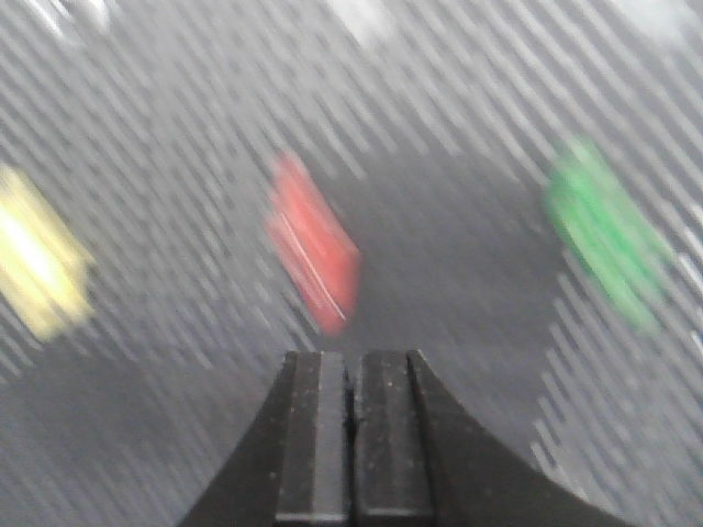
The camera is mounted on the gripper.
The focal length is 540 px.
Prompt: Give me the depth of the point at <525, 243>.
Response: 31.6cm.

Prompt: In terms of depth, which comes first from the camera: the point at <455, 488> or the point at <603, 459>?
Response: The point at <455, 488>.

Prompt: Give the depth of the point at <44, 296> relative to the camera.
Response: 33.5cm.

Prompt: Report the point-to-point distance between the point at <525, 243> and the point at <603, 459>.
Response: 14.9cm.

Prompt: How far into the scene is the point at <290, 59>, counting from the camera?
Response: 30.1cm.

